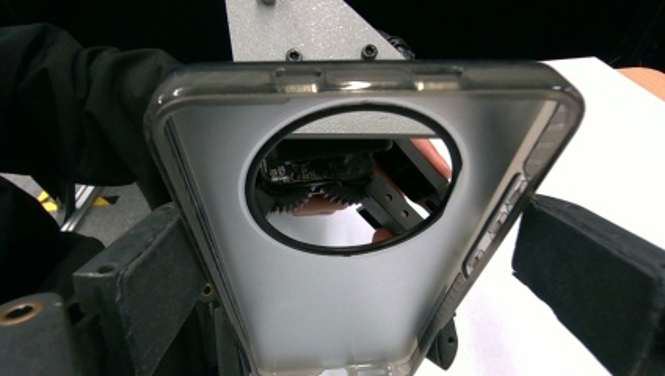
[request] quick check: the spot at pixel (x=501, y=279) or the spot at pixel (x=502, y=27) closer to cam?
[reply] the spot at pixel (x=501, y=279)
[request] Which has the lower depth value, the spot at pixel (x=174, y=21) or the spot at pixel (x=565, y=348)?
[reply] the spot at pixel (x=565, y=348)
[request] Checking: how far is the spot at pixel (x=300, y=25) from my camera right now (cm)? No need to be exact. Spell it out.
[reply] ten centimetres
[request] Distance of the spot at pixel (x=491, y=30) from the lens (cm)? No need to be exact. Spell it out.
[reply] one hundred eight centimetres
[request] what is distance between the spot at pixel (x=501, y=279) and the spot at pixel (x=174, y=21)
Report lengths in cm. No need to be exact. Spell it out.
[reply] one hundred five centimetres
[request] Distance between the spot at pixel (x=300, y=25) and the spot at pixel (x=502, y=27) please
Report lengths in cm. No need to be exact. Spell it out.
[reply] one hundred twenty-two centimetres
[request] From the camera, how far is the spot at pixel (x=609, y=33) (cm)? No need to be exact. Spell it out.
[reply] one hundred seventeen centimetres
